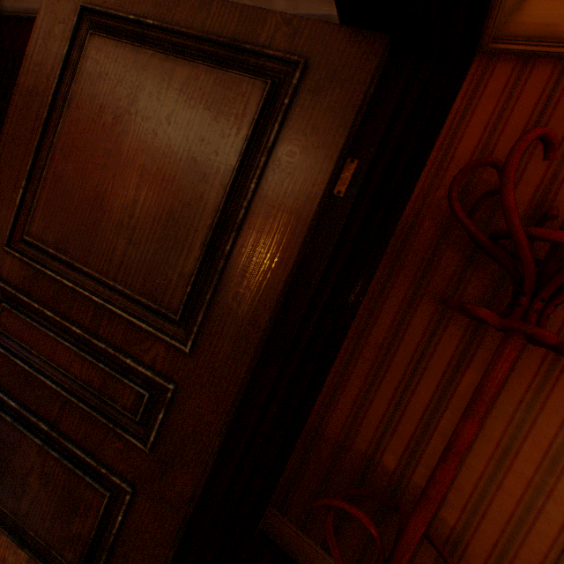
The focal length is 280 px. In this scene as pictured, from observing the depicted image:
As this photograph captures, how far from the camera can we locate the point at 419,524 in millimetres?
1030

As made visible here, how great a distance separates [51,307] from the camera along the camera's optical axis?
40.2 inches

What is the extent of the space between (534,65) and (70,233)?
7.19ft

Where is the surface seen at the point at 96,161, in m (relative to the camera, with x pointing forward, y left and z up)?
(0.96, 0.63, 0.41)

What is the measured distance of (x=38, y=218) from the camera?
103cm

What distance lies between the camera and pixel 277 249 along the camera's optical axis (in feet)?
2.68

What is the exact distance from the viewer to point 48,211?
1.01 m

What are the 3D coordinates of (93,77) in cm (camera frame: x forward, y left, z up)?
(96, 64, 70)

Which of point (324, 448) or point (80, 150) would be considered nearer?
point (80, 150)

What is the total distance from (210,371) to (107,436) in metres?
0.46

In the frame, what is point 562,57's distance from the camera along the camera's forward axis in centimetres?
132

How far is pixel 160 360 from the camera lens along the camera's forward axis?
0.91m

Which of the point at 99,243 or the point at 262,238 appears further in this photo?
the point at 99,243

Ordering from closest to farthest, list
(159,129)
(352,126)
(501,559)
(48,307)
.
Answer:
1. (352,126)
2. (159,129)
3. (48,307)
4. (501,559)

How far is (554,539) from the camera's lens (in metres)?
1.23

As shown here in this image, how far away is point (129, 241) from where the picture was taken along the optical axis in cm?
93

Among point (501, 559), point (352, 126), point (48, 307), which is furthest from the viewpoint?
point (501, 559)

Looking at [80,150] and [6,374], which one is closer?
[80,150]

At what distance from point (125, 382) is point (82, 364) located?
185mm

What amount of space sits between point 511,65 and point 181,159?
5.59 ft

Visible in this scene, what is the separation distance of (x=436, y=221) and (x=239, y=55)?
1202 mm

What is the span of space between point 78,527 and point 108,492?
187 mm

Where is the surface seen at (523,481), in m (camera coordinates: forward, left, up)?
(1.28, -1.10, -0.91)
